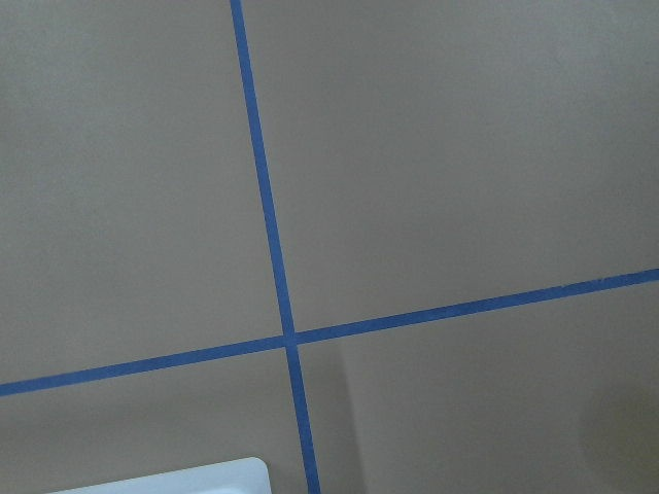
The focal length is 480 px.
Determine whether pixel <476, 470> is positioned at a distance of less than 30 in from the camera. yes
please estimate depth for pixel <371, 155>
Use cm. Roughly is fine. 42
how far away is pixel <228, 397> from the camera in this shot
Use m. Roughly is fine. 0.40
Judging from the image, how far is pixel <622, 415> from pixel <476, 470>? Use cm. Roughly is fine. 13
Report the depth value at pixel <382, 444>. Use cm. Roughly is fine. 39
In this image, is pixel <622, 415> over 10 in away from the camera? yes
